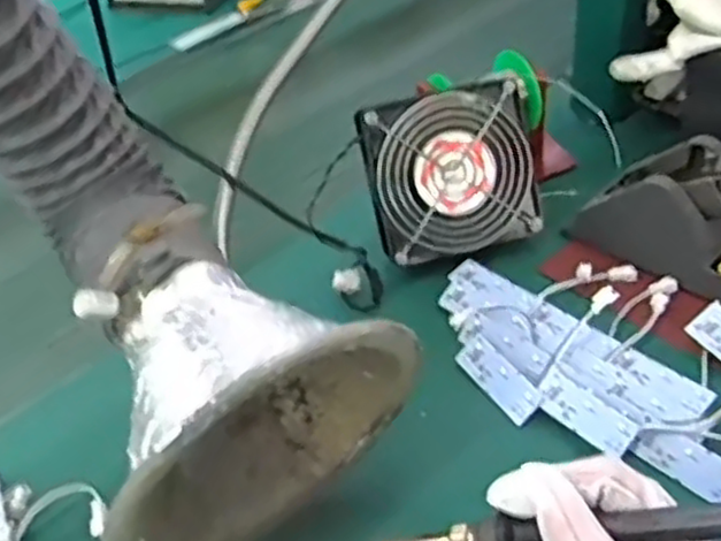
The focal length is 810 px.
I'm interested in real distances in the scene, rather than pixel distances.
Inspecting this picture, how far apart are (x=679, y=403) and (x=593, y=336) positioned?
0.232 feet

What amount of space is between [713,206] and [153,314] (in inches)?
14.53

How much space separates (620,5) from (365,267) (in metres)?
0.307

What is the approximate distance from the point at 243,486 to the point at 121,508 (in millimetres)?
113

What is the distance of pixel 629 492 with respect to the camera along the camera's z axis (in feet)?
1.092

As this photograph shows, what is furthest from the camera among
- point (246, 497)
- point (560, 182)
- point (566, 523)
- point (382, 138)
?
point (560, 182)

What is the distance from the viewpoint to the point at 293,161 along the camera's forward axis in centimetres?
111.1

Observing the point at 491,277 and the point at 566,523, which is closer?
the point at 566,523

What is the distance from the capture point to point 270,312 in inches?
16.02

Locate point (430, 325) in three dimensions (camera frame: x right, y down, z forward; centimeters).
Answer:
(5.0, 3.7, 57.9)

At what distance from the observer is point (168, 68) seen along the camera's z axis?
972 mm

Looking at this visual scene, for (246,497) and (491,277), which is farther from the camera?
(491,277)

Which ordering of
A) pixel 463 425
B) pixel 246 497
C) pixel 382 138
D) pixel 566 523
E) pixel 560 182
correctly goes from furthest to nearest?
pixel 560 182 → pixel 382 138 → pixel 463 425 → pixel 246 497 → pixel 566 523

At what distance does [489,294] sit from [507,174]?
92mm

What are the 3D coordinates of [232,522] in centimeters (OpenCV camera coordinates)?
(-7.0, 13.6, 45.3)

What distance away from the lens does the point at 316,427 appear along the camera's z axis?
47.6 cm

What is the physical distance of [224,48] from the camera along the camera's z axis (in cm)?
101.2

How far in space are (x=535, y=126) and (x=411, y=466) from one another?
310mm

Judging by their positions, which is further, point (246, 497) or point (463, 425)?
point (463, 425)

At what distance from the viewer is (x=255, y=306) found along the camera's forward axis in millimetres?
411

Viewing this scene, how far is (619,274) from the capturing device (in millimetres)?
582

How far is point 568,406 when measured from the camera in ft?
1.633

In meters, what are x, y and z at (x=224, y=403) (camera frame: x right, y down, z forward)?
(-0.056, 0.054, 0.337)
